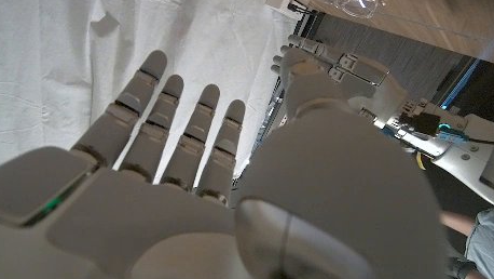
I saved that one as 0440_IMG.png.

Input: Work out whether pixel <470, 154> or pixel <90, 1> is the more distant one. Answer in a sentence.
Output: Depth comparison of pixel <470, 154> and pixel <90, 1>: the farther is pixel <90, 1>.
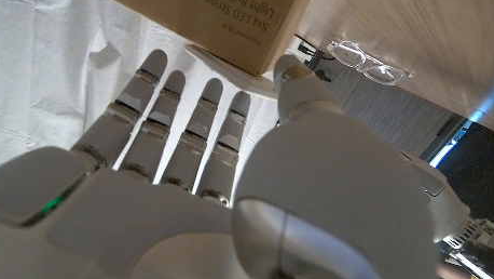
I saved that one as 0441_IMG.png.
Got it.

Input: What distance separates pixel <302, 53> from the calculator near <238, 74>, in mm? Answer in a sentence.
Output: The vector from pixel <302, 53> to the calculator near <238, 74> has a length of 756 mm.
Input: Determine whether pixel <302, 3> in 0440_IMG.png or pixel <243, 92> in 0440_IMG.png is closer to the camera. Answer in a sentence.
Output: Weighing pixel <302, 3> in 0440_IMG.png against pixel <243, 92> in 0440_IMG.png for camera distance, the nearer is pixel <302, 3> in 0440_IMG.png.
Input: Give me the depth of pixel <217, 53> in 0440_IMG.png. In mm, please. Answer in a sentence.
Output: From the lens, pixel <217, 53> in 0440_IMG.png is about 833 mm away.
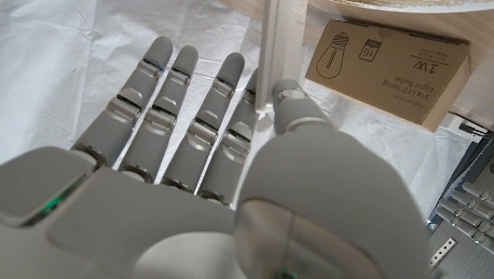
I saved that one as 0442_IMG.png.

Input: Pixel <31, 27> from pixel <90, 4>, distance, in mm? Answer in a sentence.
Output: Measured point to point, pixel <31, 27> and pixel <90, 4> are 149 mm apart.
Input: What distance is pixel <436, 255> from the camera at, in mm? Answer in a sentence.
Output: From the lens, pixel <436, 255> is about 2022 mm away.
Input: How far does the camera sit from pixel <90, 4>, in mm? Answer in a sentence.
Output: The camera sees pixel <90, 4> at a depth of 525 mm.
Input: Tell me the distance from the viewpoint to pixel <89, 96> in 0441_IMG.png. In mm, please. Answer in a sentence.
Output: Pixel <89, 96> in 0441_IMG.png sits 518 mm from the camera.
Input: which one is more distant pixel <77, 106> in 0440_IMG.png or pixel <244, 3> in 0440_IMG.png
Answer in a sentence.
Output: Seen from the camera, of pixel <77, 106> in 0440_IMG.png and pixel <244, 3> in 0440_IMG.png the further one is pixel <244, 3> in 0440_IMG.png.
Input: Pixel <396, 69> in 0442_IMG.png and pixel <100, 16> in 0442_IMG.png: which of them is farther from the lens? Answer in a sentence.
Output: Depth comparison of pixel <396, 69> in 0442_IMG.png and pixel <100, 16> in 0442_IMG.png: the farther is pixel <100, 16> in 0442_IMG.png.
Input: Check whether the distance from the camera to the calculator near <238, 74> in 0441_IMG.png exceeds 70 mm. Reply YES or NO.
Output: YES
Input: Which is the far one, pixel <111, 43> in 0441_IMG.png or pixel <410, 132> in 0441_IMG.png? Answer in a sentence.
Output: Of pixel <111, 43> in 0441_IMG.png and pixel <410, 132> in 0441_IMG.png, the more distant from the viewpoint is pixel <410, 132> in 0441_IMG.png.
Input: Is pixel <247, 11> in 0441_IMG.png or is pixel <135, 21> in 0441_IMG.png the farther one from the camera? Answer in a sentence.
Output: Of pixel <247, 11> in 0441_IMG.png and pixel <135, 21> in 0441_IMG.png, the one sitting further away is pixel <135, 21> in 0441_IMG.png.
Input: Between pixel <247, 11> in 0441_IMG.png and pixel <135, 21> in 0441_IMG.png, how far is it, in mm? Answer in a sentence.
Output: As the crow flies, pixel <135, 21> in 0441_IMG.png to pixel <247, 11> in 0441_IMG.png is 481 mm.
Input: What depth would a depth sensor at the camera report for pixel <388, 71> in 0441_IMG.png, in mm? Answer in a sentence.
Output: From where the picture was taken, pixel <388, 71> in 0441_IMG.png is about 478 mm away.
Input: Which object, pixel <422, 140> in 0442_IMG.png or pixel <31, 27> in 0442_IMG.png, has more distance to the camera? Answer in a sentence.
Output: Seen from the camera, of pixel <422, 140> in 0442_IMG.png and pixel <31, 27> in 0442_IMG.png the further one is pixel <422, 140> in 0442_IMG.png.
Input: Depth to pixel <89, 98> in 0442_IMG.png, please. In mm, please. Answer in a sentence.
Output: Along the camera's viewing axis, pixel <89, 98> in 0442_IMG.png is 611 mm out.
